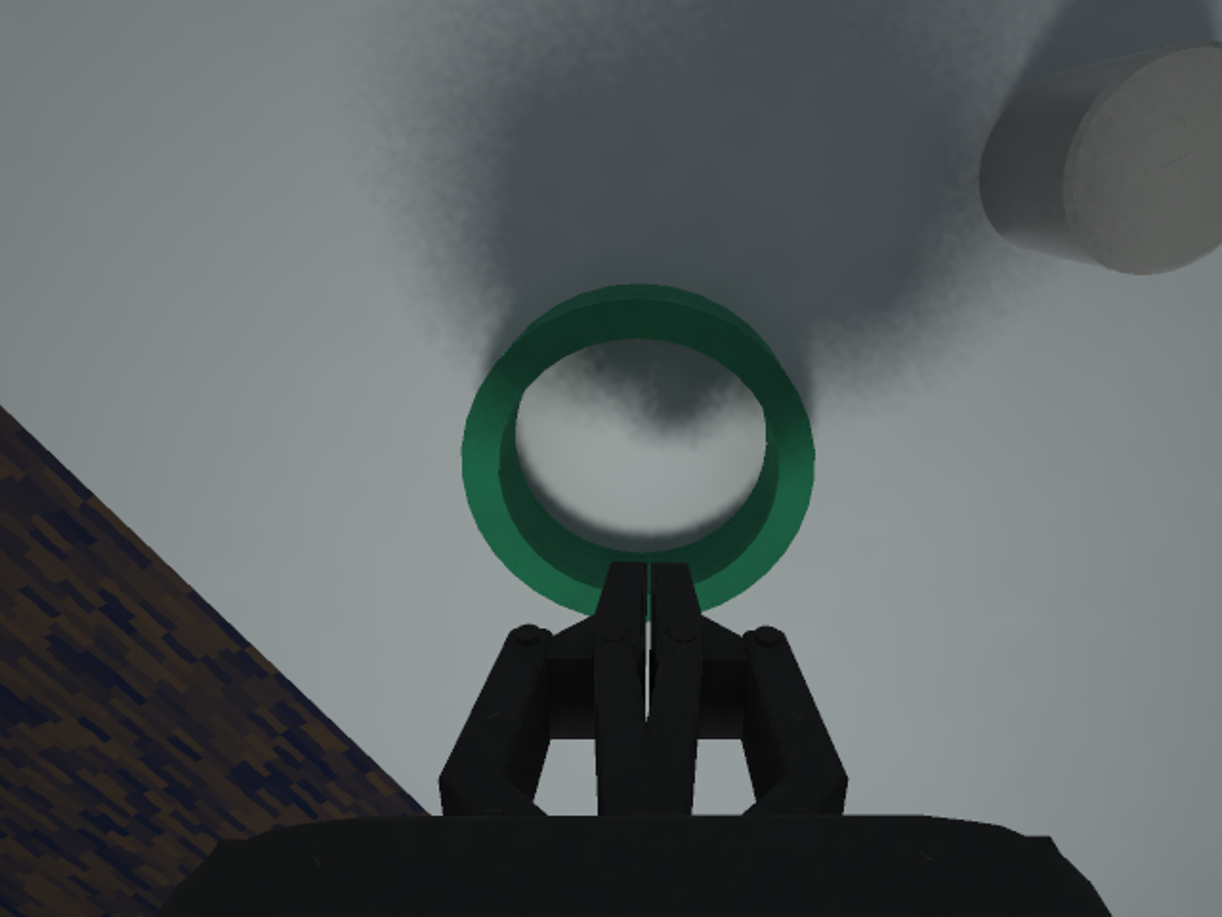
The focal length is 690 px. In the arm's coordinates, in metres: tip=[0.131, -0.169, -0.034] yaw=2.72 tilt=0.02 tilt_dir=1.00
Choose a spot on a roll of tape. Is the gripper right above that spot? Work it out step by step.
Roll of tape: at (579, 558)
Where the gripper would land: (651, 476)
Gap right in the image ≈ -0.022 m
Gap up in the image ≈ -0.022 m
Image right, in the arm's axes = (cos(yaw), sin(yaw)) = (cos(2.72), sin(2.72)) = (-0.912, 0.409)
Image up, in the arm's axes = (-sin(yaw), cos(yaw)) = (-0.409, -0.912)
Move = gap right · image right + gap up · image up = -0.022 · (-0.912, 0.409) + (-0.022) · (-0.409, -0.912) = (0.029, 0.011) m
Target = tip + move = (0.131, -0.169) + (0.029, 0.011) = (0.160, -0.158) m
Length of the move = √(0.029² + 0.011²) = 0.031 m
Lined up (within 0.02 m)? 0.031 ≥ 0.02, so no
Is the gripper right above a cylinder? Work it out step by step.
Cylinder: at (1135, 157)
Where the gripper would land: (651, 476)
Gap right in the image ≈ 0.097 m
Gap up in the image ≈ 0.093 m
Image right, in the arm's axes = (cos(yaw), sin(yaw)) = (cos(2.72), sin(2.72)) = (-0.912, 0.409)
Image up, in the arm's axes = (-sin(yaw), cos(yaw)) = (-0.409, -0.912)
Move = gap right · image right + gap up · image up = 0.097 · (-0.912, 0.409) + 0.093 · (-0.409, -0.912) = (-0.127, -0.045) m
Target = tip + move = (0.131, -0.169) + (-0.127, -0.045) = (0.004, -0.214) m
Length of the move = √((-0.127)² + (-0.045)²) = 0.135 m
Lined up (within 0.02 m)? 0.135 ≥ 0.02, so no
